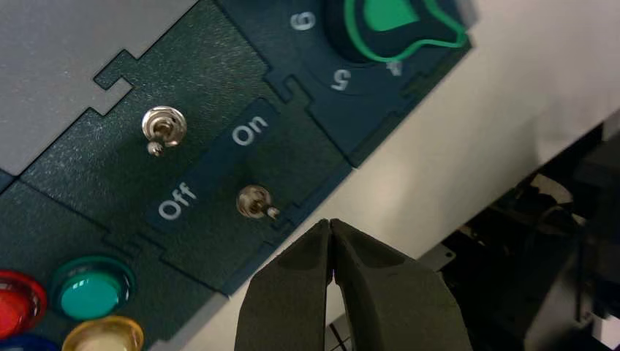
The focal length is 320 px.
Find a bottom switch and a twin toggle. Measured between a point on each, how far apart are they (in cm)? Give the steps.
Bottom switch: pixel (254, 202), depth ≈ 15.7 cm
Twin toggle: pixel (162, 128), depth ≈ 13.2 cm
Difference across the image ≈ 4.8 cm
Depth difference = 15.7 - 13.2 = 2.5 cm
Distance = √(difference across the image² + depth difference²) = √(4.8² + 2.5²) = 5.4 cm
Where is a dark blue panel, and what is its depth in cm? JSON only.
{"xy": [95, 171], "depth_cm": 12.7}
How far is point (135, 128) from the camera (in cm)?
12.8
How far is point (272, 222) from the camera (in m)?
0.169
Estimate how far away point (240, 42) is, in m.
0.133
